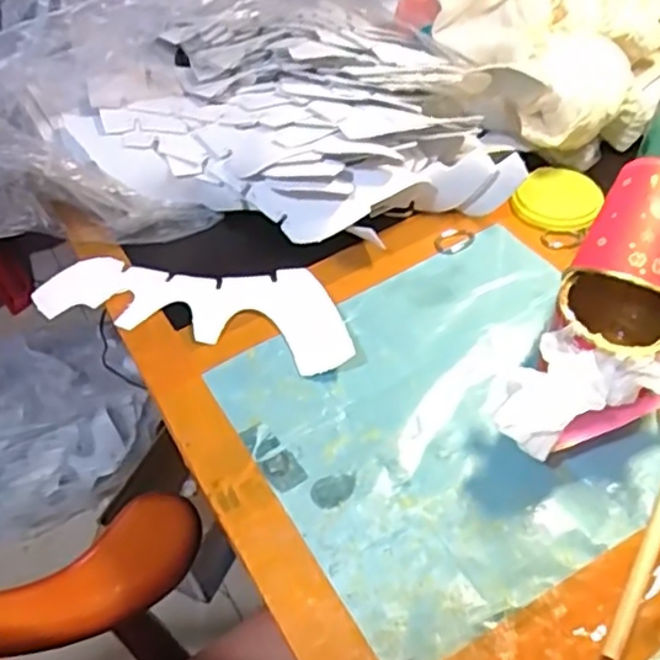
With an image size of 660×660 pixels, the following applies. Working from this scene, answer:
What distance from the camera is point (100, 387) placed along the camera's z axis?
1.234 m

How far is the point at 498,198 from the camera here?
49.9 cm

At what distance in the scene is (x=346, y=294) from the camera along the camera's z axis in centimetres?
49.0

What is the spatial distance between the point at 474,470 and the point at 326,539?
9.1 cm

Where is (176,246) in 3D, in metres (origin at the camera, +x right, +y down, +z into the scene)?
(-0.118, -0.064, 0.543)

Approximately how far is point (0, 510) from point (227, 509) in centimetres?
92.4

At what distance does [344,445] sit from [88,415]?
89.9 centimetres

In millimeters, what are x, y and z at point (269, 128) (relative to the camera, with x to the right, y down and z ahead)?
(-43, -141, 494)

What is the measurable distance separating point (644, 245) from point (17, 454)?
1.073m

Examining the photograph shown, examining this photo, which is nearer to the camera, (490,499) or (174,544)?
(490,499)

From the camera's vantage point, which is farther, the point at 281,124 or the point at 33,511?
the point at 33,511

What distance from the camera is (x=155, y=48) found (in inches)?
22.57

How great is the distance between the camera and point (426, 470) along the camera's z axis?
400 mm

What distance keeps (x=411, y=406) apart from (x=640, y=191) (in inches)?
6.92

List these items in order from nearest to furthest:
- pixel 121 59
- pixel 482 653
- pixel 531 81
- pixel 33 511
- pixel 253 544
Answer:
pixel 482 653
pixel 253 544
pixel 531 81
pixel 121 59
pixel 33 511

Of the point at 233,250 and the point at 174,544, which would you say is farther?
the point at 233,250

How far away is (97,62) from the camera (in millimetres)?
503

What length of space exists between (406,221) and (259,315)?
135 mm

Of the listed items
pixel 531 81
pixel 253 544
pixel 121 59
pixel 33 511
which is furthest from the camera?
pixel 33 511

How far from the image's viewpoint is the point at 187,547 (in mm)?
498

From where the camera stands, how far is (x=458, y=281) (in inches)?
19.23

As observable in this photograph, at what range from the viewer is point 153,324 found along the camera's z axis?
487 millimetres

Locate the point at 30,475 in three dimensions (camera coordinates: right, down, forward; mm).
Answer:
(-495, 241, 1160)
